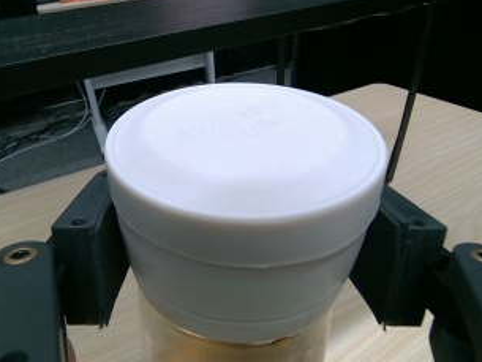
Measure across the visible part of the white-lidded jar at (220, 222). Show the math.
Real size ≈ 5.1 cm
Edges: (119, 222), (370, 222)
Size in the image = 370 - 119 = 251 px
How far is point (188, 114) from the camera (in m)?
0.083
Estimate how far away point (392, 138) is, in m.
0.497
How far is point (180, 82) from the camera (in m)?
2.277
